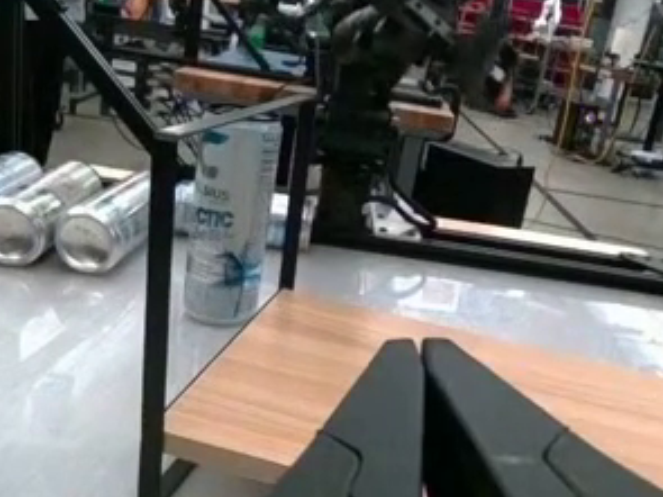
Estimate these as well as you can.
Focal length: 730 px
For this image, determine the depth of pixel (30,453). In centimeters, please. Depth: 37.8 cm.
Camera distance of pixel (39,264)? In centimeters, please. I'd estimate 61.1 cm.
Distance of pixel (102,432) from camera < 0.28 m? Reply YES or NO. NO
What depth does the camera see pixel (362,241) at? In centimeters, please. The camera is 76.2 cm from pixel (362,241).
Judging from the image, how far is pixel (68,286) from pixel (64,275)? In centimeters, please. Roughly 2.2 cm in a straight line.
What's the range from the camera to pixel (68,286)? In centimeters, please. That's 57.7 cm.
